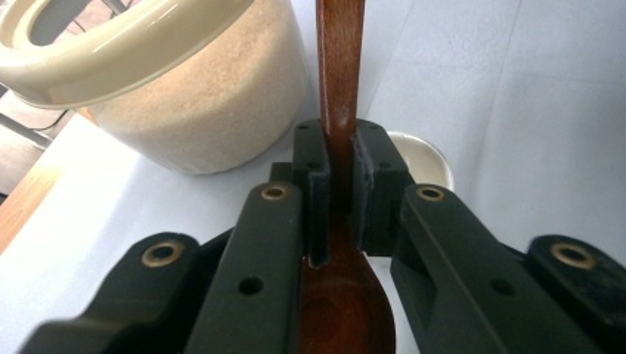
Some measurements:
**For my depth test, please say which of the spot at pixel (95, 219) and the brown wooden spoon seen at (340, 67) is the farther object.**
the spot at pixel (95, 219)

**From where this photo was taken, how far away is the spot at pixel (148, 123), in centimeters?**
20.3 centimeters

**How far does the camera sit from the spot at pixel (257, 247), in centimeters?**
6.3 centimeters

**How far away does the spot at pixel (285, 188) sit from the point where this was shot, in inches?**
3.3 inches

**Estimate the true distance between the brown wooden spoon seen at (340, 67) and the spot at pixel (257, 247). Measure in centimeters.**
5.7 centimeters

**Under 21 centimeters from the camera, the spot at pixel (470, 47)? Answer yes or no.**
no

